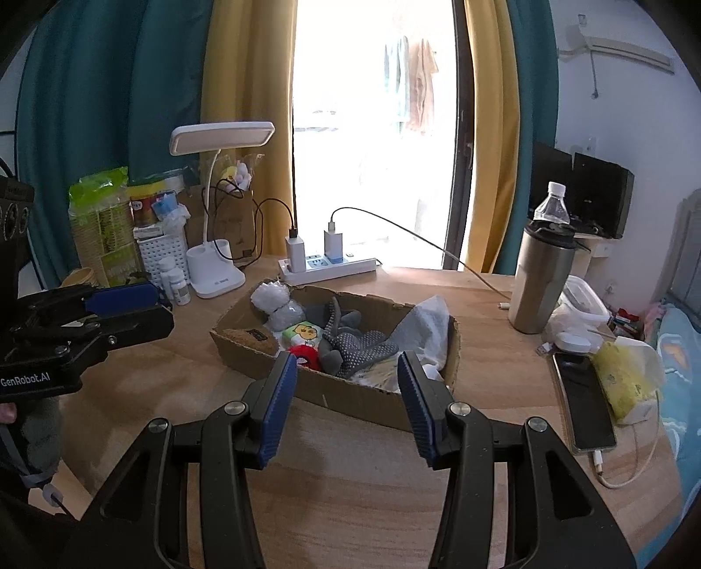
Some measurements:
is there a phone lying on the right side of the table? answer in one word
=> yes
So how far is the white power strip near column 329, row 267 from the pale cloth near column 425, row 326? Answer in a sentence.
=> The actual distance between the white power strip near column 329, row 267 and the pale cloth near column 425, row 326 is close to 10.2 inches.
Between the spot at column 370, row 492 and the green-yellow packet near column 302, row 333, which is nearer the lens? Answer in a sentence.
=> In the comparison between the green-yellow packet near column 302, row 333 and the spot at column 370, row 492, the closer to the camera is the spot at column 370, row 492.
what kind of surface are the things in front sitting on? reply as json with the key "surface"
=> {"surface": "wooden table"}
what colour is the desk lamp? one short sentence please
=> the desk lamp is white.
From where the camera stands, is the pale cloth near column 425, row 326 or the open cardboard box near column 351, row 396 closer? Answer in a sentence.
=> Of the open cardboard box near column 351, row 396 and the pale cloth near column 425, row 326, the one nearer the lens is the open cardboard box.
